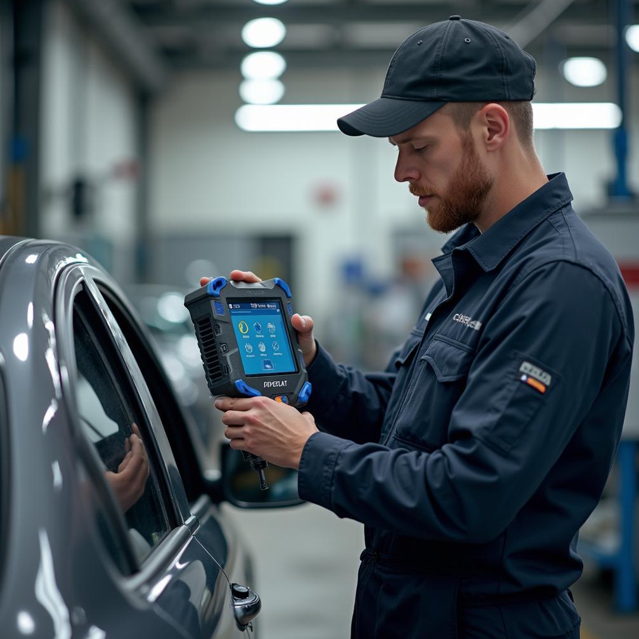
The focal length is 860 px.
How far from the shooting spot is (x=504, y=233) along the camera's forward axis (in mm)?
1515

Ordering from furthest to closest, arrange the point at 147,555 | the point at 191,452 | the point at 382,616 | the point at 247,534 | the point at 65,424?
the point at 247,534 > the point at 191,452 > the point at 382,616 > the point at 147,555 > the point at 65,424

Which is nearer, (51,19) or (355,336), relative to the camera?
(51,19)

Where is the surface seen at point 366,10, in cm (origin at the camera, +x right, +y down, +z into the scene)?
(70, -464, 1284)

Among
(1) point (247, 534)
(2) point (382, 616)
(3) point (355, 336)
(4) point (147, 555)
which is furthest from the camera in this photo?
(3) point (355, 336)

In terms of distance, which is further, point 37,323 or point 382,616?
point 382,616

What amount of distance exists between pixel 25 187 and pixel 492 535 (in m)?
9.26

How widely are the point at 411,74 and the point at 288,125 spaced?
1516 cm

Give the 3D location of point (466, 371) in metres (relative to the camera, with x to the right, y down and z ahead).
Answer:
(0.25, 0.09, 1.44)

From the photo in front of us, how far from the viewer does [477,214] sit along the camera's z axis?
1571 millimetres

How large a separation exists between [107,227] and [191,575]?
43.1 ft

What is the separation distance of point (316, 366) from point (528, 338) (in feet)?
2.15

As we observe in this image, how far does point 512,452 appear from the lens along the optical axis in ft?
4.18

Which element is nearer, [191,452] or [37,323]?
[37,323]

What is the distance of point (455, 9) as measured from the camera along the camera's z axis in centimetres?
1311

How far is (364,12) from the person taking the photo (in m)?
12.8

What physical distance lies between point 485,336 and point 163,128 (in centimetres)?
1649

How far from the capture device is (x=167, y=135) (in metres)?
17.1

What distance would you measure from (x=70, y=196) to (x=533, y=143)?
369 inches

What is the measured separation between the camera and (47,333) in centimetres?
111

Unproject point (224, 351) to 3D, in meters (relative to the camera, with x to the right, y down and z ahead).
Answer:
(-0.17, 0.06, 1.51)

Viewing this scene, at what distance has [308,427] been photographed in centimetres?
146

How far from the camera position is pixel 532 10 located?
7.96m
